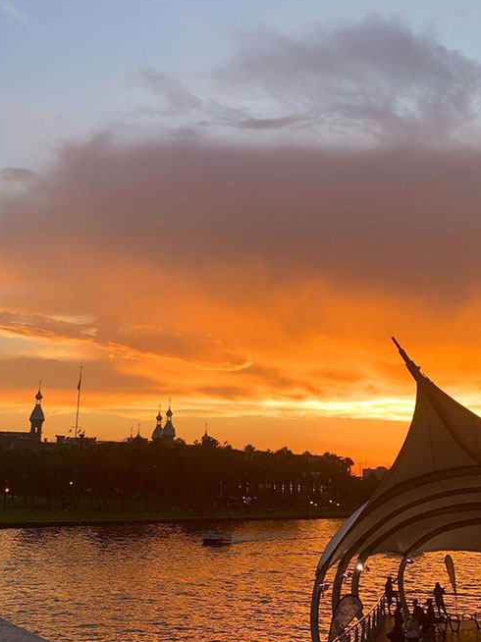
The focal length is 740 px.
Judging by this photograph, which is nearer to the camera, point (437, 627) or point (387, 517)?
point (387, 517)

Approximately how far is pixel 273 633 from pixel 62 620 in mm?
10943

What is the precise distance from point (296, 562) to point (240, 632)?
34075 millimetres

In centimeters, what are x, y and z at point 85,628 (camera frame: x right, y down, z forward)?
(-777, 1541, 3715)

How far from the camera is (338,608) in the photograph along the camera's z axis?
22.4 meters

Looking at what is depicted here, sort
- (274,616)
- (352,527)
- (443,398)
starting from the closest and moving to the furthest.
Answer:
(443,398) → (352,527) → (274,616)

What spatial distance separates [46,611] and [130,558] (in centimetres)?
2408

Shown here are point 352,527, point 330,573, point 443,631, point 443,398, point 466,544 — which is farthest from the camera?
point 330,573

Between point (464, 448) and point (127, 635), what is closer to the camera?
point (464, 448)

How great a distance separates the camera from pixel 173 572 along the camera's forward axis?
5818 cm

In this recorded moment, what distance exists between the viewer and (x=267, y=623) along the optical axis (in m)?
41.0

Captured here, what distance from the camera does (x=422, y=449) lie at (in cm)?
2087

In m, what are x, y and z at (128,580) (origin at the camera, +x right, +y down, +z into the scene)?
(-7.95, 18.26, 52.24)

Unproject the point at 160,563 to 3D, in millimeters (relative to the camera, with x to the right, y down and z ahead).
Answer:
(-6816, 20514, 62845)

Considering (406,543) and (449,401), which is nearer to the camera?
(449,401)

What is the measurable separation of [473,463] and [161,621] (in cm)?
2536

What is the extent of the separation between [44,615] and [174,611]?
7.71 meters

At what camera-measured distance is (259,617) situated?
140 ft

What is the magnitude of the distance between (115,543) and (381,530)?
52.4 m

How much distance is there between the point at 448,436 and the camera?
65.7 feet

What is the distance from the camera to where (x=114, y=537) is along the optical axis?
262 ft

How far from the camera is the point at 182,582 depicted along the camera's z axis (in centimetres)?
5367

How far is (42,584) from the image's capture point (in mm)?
48322
